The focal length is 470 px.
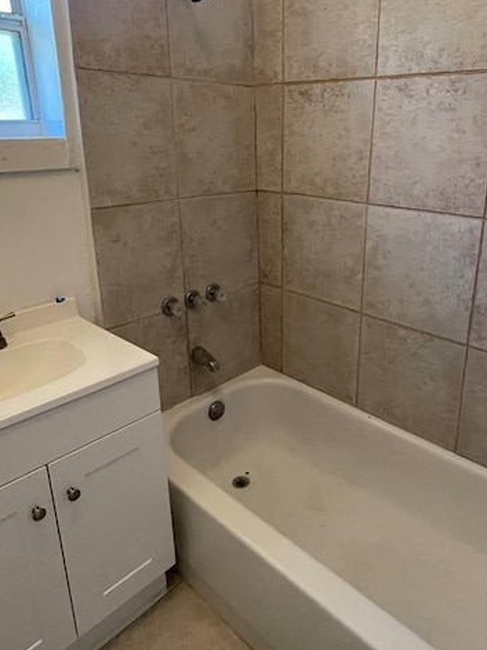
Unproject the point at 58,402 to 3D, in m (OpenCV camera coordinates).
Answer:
(-0.39, 0.16, 1.09)

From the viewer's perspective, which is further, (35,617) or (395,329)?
(395,329)

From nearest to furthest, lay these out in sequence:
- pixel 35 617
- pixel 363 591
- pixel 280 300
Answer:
pixel 35 617, pixel 363 591, pixel 280 300

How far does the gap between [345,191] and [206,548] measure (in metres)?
1.18

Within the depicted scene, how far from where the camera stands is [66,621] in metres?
1.28

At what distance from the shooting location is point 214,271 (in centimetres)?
178

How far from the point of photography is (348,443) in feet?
5.99

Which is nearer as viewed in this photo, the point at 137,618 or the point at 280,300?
the point at 137,618

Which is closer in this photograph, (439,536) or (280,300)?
(439,536)

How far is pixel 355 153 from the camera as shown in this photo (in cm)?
145

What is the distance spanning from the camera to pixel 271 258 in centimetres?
188

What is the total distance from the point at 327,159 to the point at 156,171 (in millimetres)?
572

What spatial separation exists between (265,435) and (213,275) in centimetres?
74

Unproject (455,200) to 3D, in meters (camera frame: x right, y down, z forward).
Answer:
(0.62, -0.36, 1.27)

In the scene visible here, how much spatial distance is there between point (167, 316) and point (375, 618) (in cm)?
108

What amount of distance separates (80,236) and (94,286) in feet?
0.54

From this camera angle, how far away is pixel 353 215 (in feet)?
5.03

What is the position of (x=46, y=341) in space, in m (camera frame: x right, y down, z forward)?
(-0.54, 0.03, 1.38)

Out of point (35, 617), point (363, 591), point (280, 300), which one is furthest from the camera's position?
point (280, 300)

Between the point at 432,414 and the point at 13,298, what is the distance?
1.35m

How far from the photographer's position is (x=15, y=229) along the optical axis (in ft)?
4.41

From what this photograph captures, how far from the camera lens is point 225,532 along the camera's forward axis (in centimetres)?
131

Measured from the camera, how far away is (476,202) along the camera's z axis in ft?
4.02
